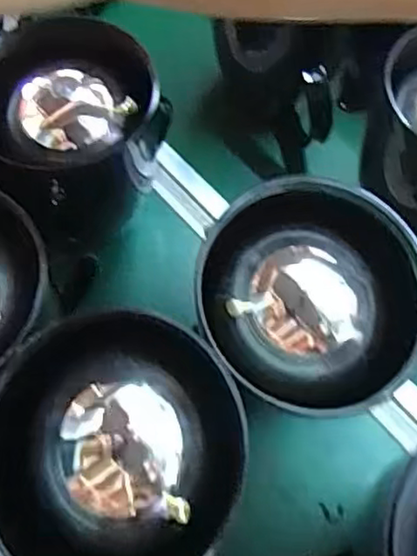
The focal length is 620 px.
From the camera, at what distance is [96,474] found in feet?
1.164

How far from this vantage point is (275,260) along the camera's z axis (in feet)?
1.272

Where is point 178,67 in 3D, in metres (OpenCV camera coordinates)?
(-0.032, -0.225, 0.631)

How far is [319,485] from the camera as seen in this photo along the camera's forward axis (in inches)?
19.77

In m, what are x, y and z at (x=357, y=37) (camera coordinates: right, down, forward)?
(0.136, -0.219, 0.539)

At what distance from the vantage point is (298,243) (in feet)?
1.264

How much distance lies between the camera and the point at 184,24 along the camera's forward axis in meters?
0.589

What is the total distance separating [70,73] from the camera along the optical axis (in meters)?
0.415

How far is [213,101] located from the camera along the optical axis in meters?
0.662

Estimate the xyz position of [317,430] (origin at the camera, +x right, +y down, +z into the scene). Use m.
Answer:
(0.081, 0.106, 0.508)

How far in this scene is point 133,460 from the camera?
341mm

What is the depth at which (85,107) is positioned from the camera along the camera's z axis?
413 mm
